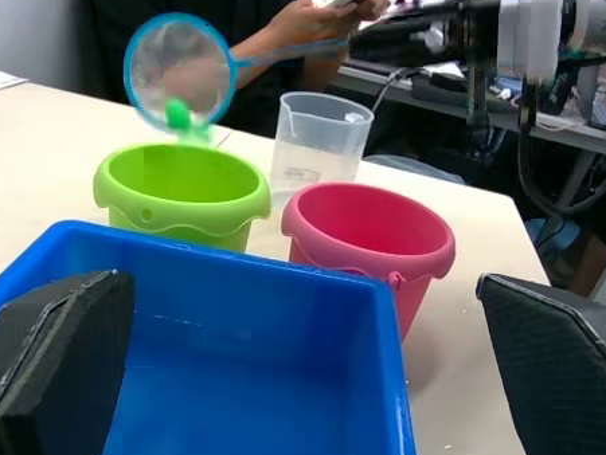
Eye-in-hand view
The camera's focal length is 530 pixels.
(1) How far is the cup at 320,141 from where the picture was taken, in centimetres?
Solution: 55.0 centimeters
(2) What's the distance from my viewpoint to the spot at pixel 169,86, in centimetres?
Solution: 40.1 centimeters
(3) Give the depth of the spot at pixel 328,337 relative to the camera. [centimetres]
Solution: 31.5 centimeters
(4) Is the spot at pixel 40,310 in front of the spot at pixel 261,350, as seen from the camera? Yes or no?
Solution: Yes
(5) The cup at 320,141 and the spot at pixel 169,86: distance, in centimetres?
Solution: 19.0 centimeters
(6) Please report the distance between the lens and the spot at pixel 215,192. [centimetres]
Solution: 42.8 centimeters
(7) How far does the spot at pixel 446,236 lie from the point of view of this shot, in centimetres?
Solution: 36.4 centimeters
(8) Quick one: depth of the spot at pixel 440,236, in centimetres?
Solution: 38.5 centimeters
